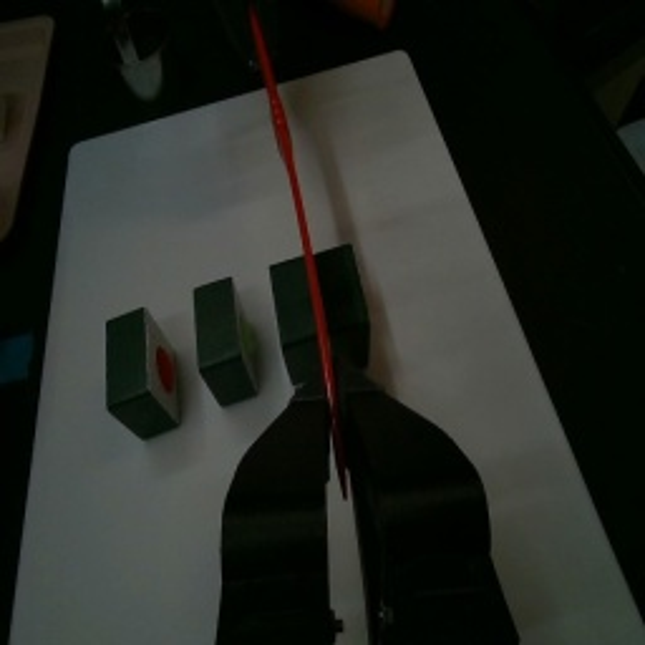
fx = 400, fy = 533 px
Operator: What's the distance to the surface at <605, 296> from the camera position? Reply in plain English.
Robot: Measured from the camera, the surface at <605, 296> is 8.9 inches away.
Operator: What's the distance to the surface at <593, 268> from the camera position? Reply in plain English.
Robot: Measured from the camera, the surface at <593, 268> is 9.2 inches away.
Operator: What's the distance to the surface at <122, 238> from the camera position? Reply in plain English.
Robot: Measured from the camera, the surface at <122, 238> is 10.6 inches away.
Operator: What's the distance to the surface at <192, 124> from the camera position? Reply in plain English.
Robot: Measured from the camera, the surface at <192, 124> is 11.8 inches away.
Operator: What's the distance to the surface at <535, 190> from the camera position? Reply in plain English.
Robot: Measured from the camera, the surface at <535, 190> is 10.1 inches away.
